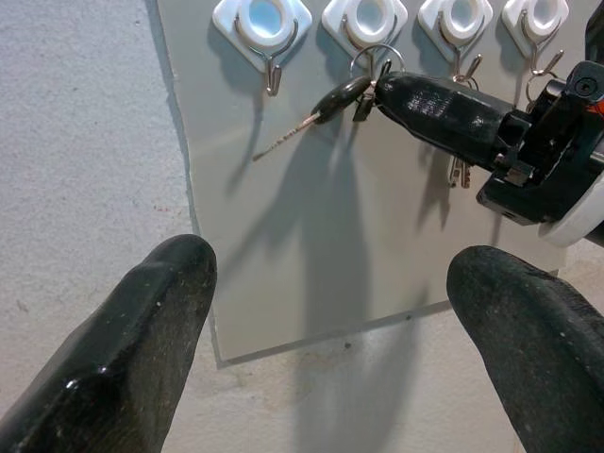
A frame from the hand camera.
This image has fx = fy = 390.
Operator: Is the grey wall panel at 311,246 less than 30 centimetres out from the lens? (Y/N)
Robot: Y
Operator: Which of pixel 417,434 and pixel 467,237 is at the greater distance from the camera?
Robot: Pixel 417,434
Operator: Tell me which of pixel 314,336 and pixel 110,47 is more distant from the lens.
Robot: Pixel 314,336
Operator: Pixel 293,360 — depth?
Robot: About 28.0 centimetres
Operator: Report the depth value at pixel 333,380.
Robot: About 29.8 centimetres
